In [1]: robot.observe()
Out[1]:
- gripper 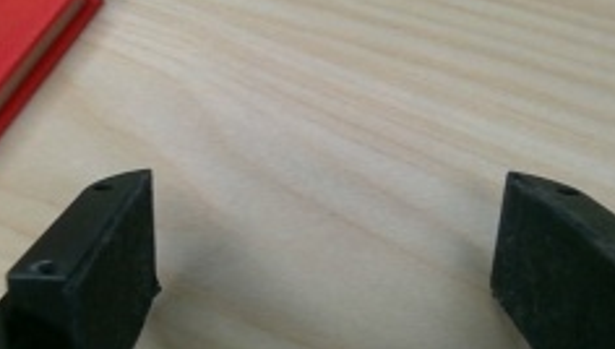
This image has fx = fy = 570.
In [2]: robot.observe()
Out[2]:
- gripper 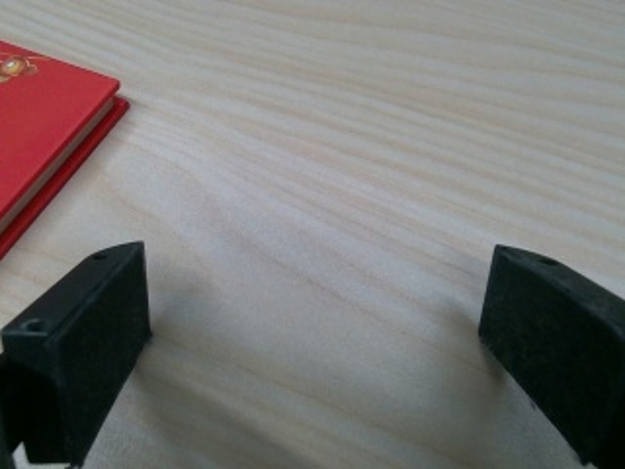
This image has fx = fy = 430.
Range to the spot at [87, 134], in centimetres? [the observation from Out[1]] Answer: 12.4
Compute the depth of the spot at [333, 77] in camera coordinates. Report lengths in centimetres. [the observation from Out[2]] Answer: 14.5
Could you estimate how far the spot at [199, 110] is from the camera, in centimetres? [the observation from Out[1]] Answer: 12.7
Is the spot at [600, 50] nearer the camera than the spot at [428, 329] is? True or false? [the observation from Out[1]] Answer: false
